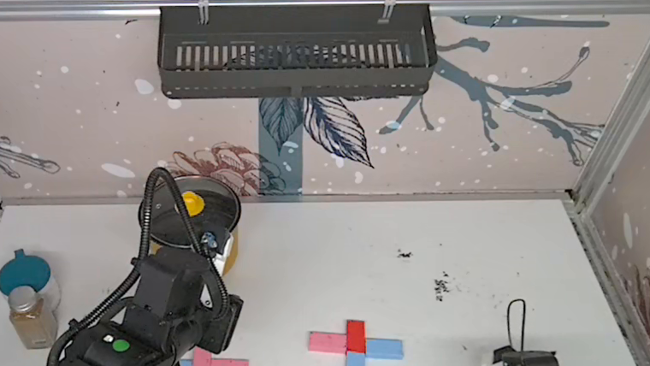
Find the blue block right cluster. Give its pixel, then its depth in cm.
(393, 350), 100.0 cm
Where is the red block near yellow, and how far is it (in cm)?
(356, 339), 101.9 cm
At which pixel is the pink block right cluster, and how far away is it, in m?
(318, 341), 1.015 m
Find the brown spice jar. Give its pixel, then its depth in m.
(33, 313), 0.963 m
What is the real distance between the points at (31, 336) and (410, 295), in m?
0.637
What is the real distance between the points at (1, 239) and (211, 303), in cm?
64.1
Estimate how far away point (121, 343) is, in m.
0.584
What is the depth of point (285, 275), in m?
1.105
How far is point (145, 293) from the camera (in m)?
0.612
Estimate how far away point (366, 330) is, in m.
1.033
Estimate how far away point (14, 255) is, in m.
1.053
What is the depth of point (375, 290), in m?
1.091
